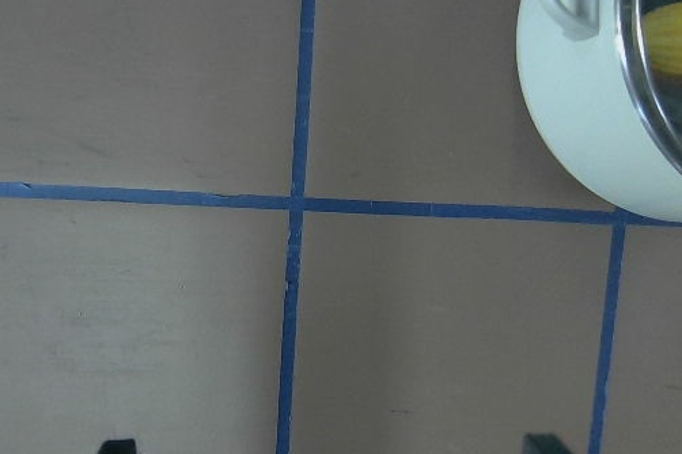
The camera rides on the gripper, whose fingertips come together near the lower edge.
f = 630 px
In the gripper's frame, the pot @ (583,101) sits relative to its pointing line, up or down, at 107 mm up.
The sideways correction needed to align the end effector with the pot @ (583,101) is 162 mm to the right.
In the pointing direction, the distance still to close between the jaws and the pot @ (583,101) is 207 mm.
